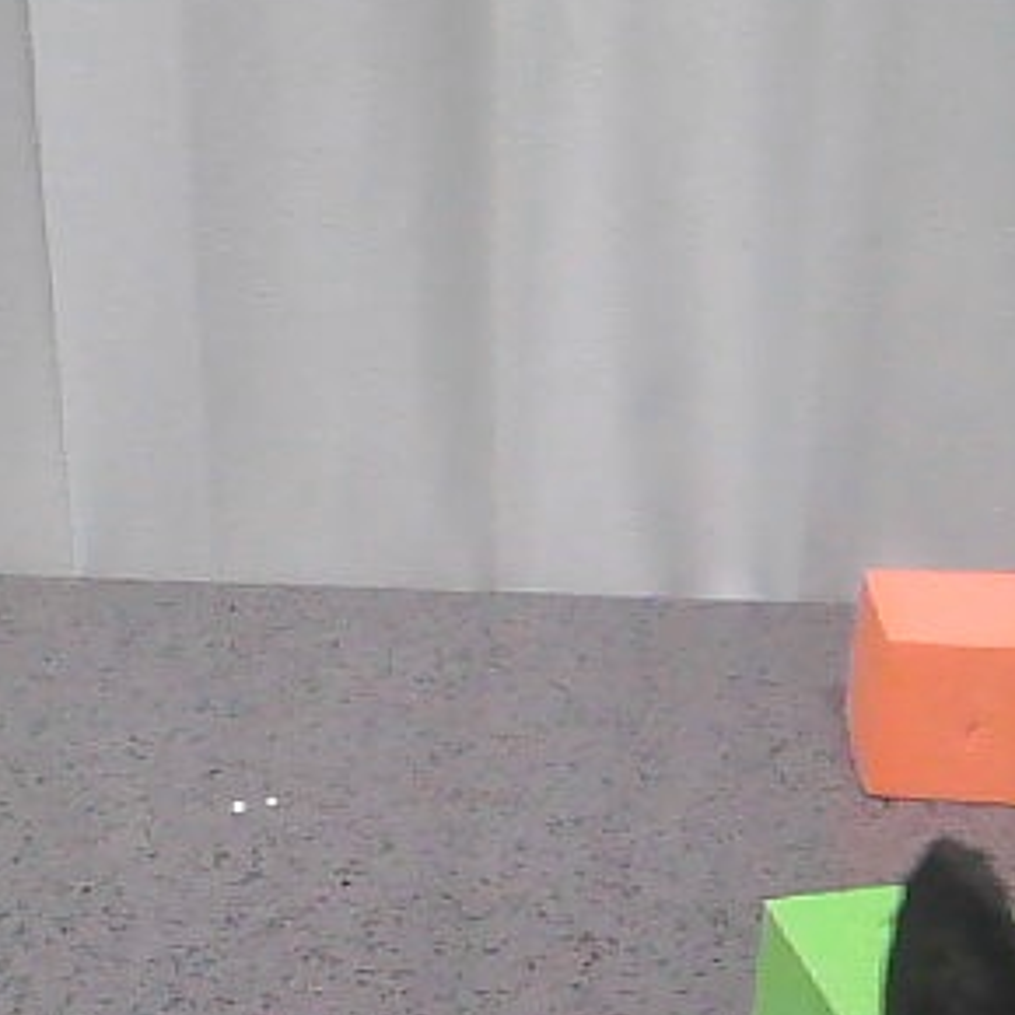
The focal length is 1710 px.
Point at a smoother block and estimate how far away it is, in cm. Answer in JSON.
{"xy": [967, 656], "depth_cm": 55.9}
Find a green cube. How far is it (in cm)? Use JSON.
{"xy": [820, 988], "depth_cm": 39.7}
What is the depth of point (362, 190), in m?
0.672
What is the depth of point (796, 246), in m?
0.668
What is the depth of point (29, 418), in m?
0.723
